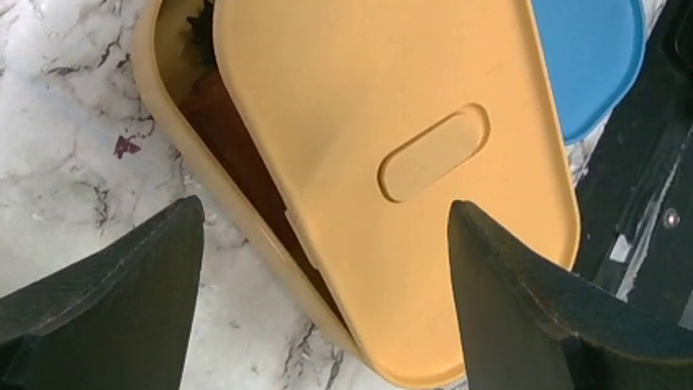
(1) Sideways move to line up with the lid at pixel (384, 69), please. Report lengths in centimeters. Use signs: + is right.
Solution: 1.6
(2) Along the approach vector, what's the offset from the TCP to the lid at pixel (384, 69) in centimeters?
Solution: 6.2
